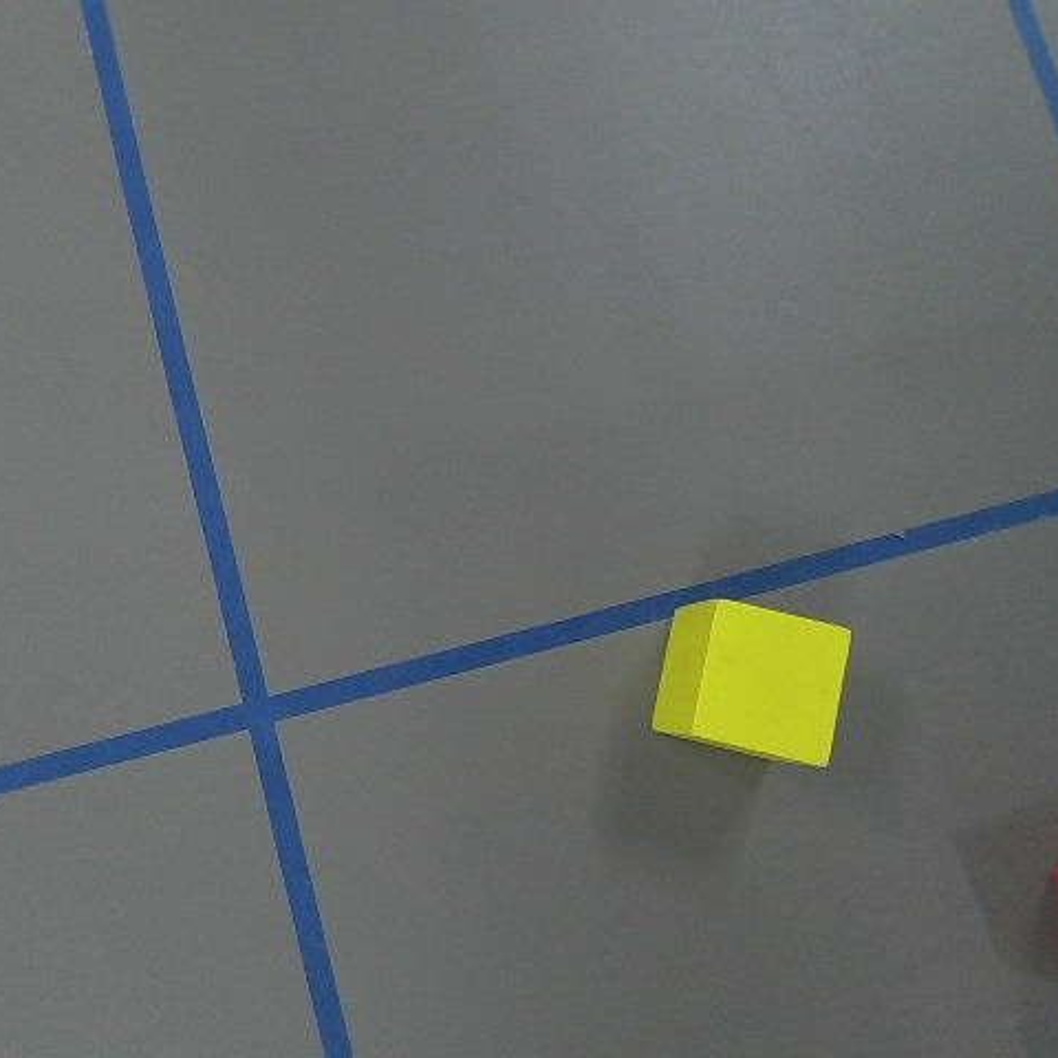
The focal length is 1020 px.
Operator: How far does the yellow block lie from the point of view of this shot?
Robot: Approx. 35.6 centimeters.
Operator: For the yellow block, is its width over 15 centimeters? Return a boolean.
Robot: False
